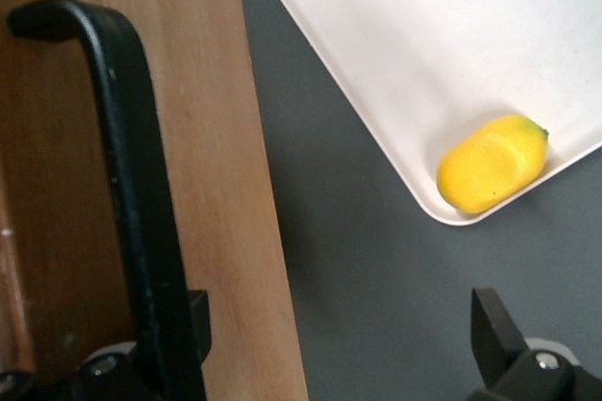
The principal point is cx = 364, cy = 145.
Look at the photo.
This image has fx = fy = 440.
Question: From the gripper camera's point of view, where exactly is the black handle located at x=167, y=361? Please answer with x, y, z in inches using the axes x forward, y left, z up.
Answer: (4.3, 1.9, -2.1)

